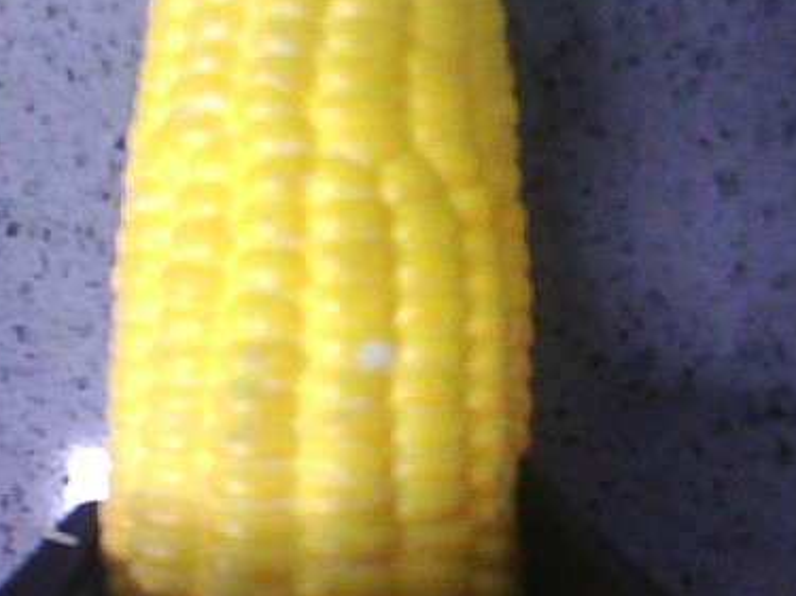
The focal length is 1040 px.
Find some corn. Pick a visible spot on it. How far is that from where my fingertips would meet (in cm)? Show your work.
Where the fingertips would meet: at (325, 573), depth ~ 11.7 cm
Corn: at (321, 321), depth ~ 9.3 cm
Ahead = object depth - fingertip depth = 9.3 - 11.7 = -2.4 cm
Right of the fingertips ~ -0.1 cm
Down from the fingertips ~ -2.9 cm
Straight-line distance = sqrt(ahead**2 + right**2 + down**2) = sqrt((-2.4)**2 + (-0.1)**2 + (-2.9)**2) = 3.8 cm
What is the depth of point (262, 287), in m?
0.094
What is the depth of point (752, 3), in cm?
13.2
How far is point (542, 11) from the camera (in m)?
0.139
